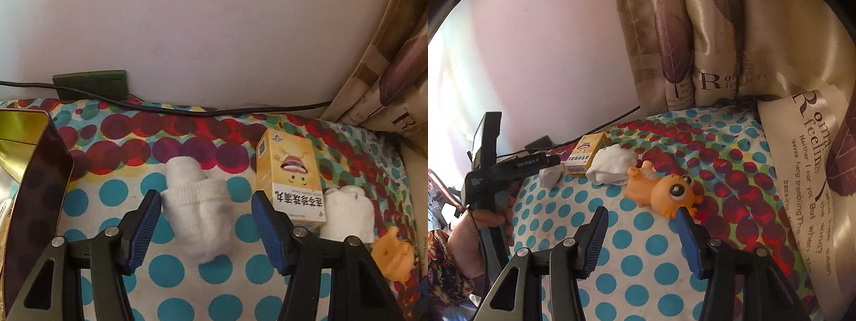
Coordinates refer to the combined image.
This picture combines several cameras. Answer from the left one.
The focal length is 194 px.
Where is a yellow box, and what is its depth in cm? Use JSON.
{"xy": [290, 179], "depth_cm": 13.7}
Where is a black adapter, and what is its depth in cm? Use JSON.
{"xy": [92, 84], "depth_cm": 18.5}
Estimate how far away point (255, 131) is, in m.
0.20
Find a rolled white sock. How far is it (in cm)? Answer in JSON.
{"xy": [199, 213], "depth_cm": 10.5}
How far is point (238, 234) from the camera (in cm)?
13.4
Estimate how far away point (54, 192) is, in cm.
10.8
